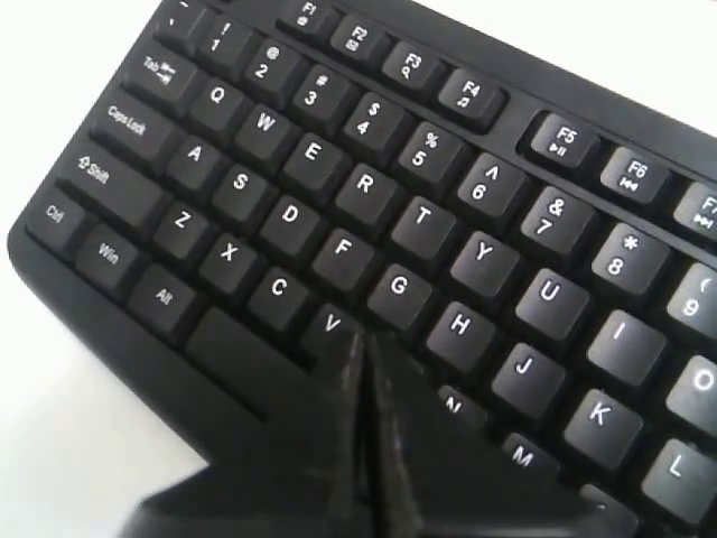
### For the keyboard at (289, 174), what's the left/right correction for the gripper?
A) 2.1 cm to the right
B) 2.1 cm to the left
B) 2.1 cm to the left

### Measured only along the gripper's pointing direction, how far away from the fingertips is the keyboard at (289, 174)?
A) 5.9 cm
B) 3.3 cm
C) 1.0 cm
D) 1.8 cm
A) 5.9 cm

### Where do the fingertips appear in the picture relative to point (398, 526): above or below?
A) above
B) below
A) above

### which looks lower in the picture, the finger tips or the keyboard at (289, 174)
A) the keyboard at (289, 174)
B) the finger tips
B) the finger tips

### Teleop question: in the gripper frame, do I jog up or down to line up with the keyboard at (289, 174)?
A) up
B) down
A) up

